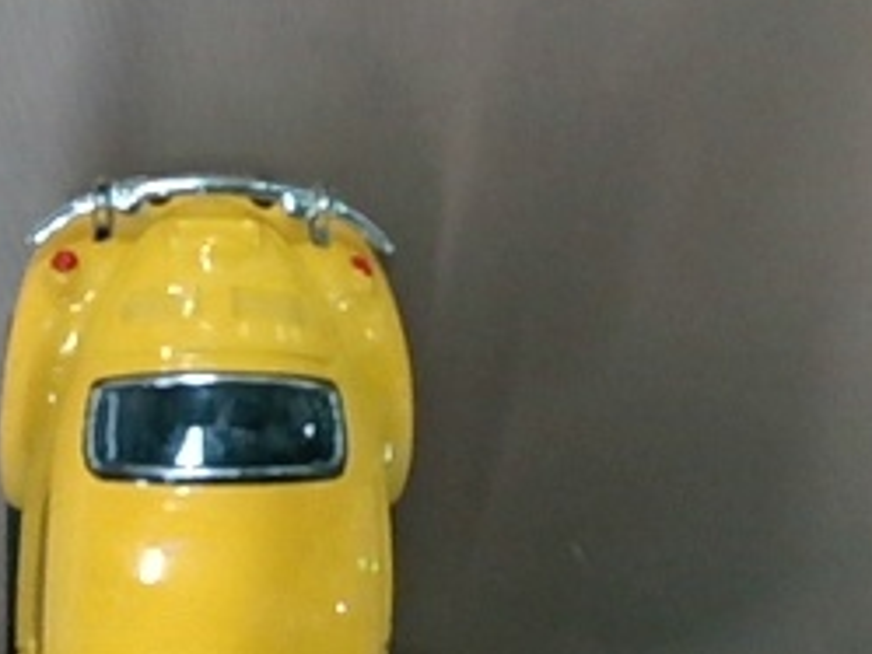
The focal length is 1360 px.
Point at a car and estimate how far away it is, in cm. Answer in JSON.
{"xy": [208, 379], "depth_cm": 13.8}
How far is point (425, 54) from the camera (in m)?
0.157
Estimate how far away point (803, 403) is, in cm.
16.8
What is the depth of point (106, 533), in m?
0.136
